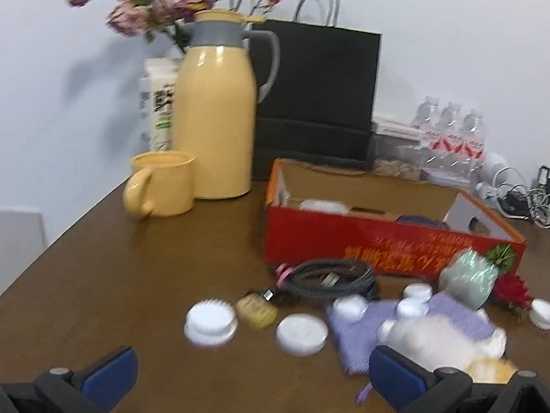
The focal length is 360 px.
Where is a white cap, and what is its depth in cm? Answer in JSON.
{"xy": [300, 335], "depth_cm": 28.9}
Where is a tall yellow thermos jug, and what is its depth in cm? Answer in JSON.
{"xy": [214, 104], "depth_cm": 51.7}
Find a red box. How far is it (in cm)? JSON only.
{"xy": [298, 236], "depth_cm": 38.3}
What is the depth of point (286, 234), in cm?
38.4
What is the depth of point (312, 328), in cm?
29.7
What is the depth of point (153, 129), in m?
0.615
